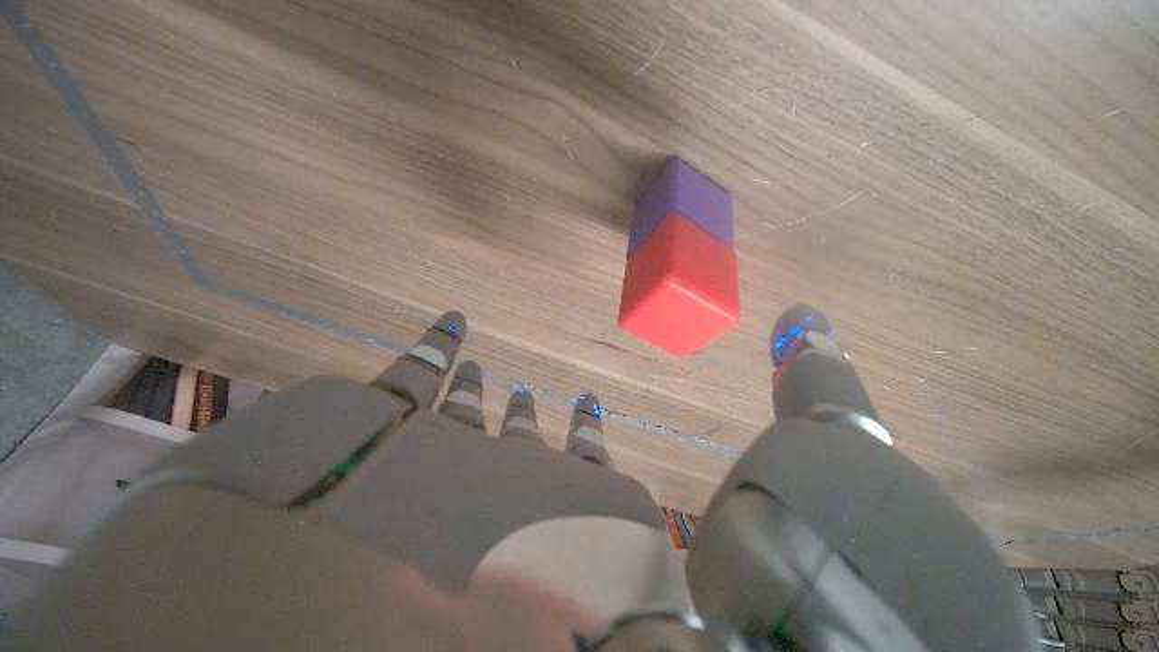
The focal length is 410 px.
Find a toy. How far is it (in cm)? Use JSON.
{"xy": [683, 258], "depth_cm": 17.0}
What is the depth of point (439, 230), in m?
0.282
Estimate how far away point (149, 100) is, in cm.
24.0
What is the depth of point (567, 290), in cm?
30.7
